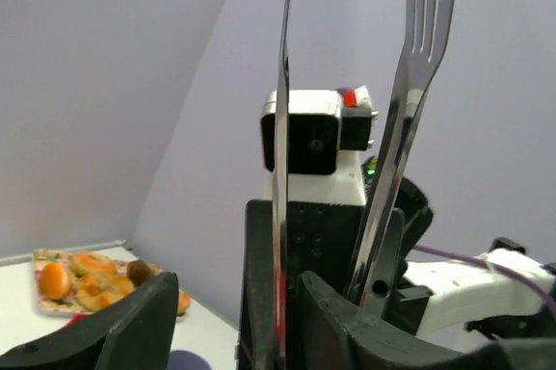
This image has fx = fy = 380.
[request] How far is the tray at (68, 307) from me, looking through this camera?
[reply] 10.3 cm.
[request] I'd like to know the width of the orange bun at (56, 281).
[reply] 6.0 cm.
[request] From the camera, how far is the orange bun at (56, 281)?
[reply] 68.0 cm.
